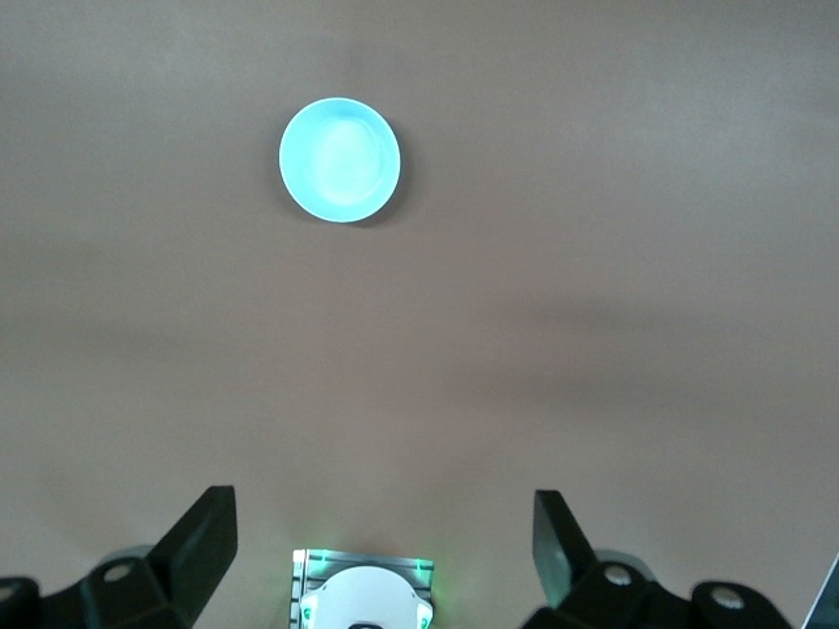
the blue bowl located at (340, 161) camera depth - 54 cm
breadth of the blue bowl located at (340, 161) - 12 cm
